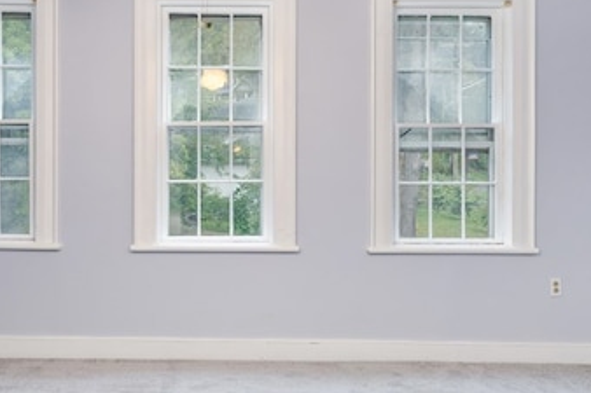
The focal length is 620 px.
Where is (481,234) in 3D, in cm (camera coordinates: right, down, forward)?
(109, 23, 389)

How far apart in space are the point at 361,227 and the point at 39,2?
2284 mm

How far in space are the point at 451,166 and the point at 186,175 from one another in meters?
1.59

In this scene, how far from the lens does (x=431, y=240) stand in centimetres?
384

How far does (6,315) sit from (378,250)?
221cm

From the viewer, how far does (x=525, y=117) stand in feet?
12.5

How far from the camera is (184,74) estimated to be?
3649 millimetres

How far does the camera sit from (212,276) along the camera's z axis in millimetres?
3582

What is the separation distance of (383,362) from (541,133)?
5.27ft

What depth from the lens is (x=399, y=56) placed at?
12.6 feet

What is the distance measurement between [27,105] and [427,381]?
273cm

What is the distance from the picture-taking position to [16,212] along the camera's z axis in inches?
137

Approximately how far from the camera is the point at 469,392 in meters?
3.20

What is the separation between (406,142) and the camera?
3840mm

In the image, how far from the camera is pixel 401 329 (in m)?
3.72

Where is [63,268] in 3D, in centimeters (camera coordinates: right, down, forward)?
(-135, 42, 345)

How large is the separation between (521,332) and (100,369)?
7.99 feet

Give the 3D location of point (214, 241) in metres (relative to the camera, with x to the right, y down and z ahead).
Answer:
(-0.49, 0.27, 3.64)
